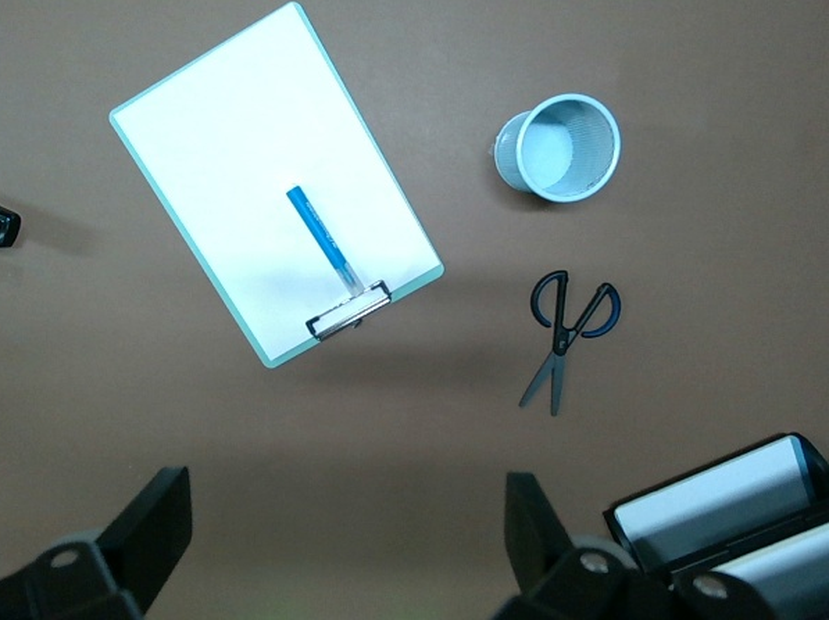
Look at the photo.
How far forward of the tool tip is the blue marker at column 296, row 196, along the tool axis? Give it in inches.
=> 15.3 inches.
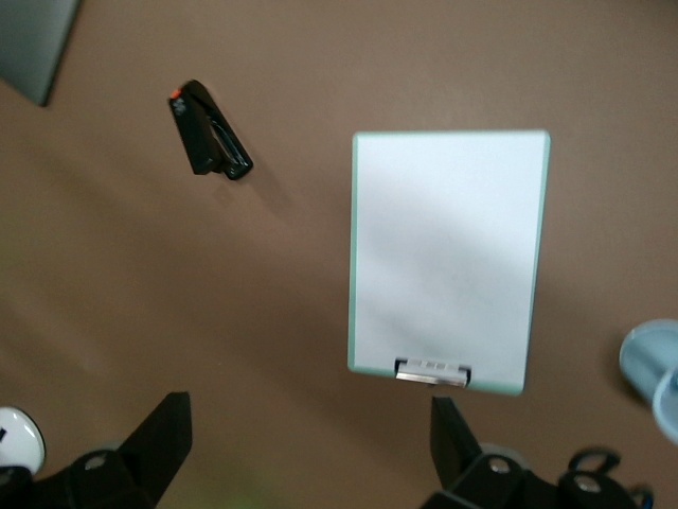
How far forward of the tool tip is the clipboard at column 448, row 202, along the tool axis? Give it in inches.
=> 13.1 inches.
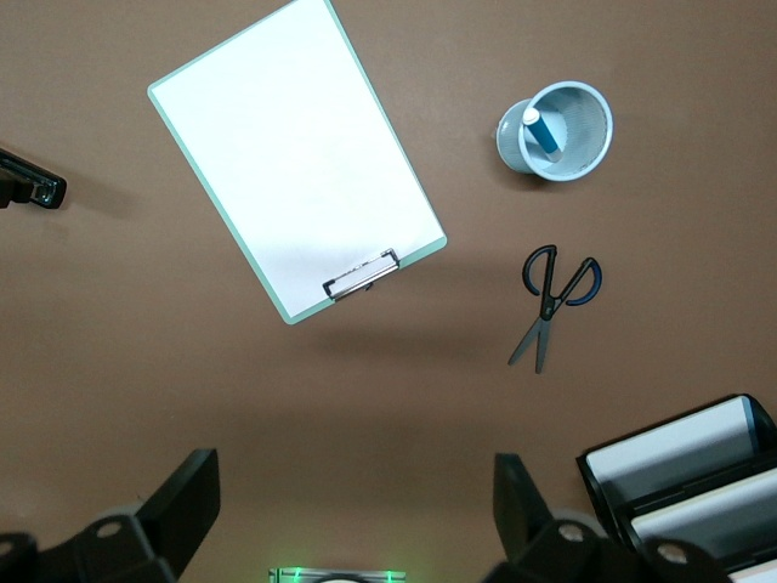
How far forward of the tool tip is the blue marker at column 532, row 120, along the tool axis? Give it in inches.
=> 10.9 inches.
